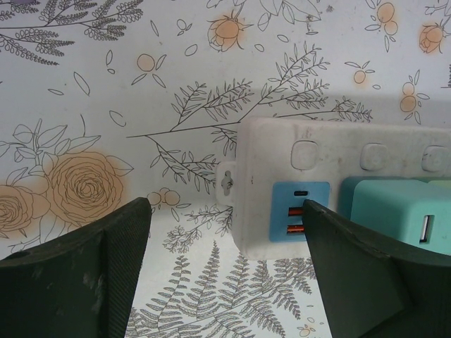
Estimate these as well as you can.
distance, fingertips to the teal plug at (x=409, y=210):
8.4 cm
distance, fingertips to the white power strip at (x=279, y=149):
4.1 cm
